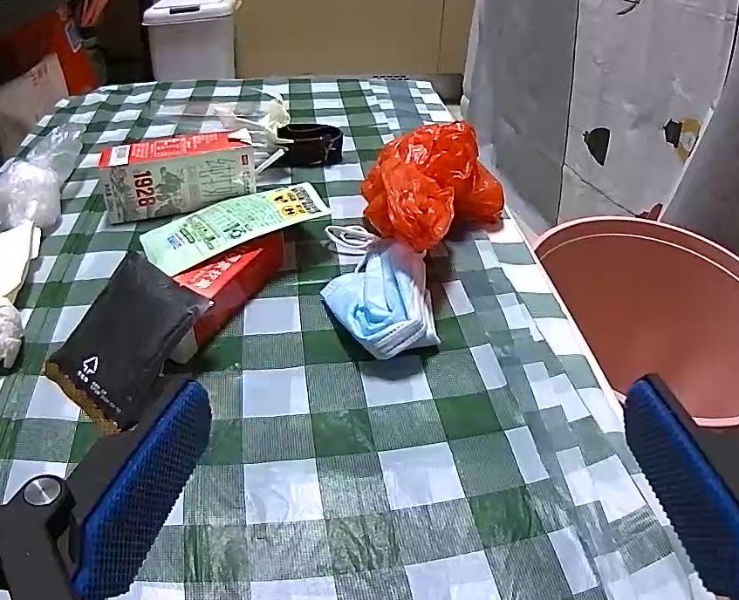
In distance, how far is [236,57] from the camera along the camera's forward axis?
124.3 centimetres

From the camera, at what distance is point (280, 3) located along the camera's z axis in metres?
1.172

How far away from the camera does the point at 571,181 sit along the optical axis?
0.811 metres

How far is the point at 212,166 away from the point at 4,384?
8.37 inches

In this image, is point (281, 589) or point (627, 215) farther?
point (627, 215)

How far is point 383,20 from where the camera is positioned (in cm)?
123.9

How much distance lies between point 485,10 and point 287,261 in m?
1.015

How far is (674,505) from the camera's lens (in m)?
0.080

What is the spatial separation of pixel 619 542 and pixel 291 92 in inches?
22.51

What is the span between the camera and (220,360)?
279 millimetres

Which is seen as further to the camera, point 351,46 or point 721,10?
point 351,46

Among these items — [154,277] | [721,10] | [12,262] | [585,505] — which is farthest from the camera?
[721,10]

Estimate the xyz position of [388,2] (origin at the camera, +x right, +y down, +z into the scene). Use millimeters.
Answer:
(37, -748, 1208)

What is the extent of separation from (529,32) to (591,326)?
63.0 cm

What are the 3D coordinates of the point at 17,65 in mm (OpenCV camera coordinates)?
(-553, -331, 635)

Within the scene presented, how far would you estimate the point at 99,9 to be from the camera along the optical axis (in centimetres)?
84.8

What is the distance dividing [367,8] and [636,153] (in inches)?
34.37

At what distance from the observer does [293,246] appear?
360mm

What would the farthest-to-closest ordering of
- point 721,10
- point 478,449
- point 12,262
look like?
point 721,10 → point 12,262 → point 478,449

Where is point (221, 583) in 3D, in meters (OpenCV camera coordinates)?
(-0.060, 0.113, 0.186)

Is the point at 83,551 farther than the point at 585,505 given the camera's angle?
No

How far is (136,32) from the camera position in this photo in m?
1.109

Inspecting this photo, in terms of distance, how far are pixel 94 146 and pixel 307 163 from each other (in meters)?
0.231
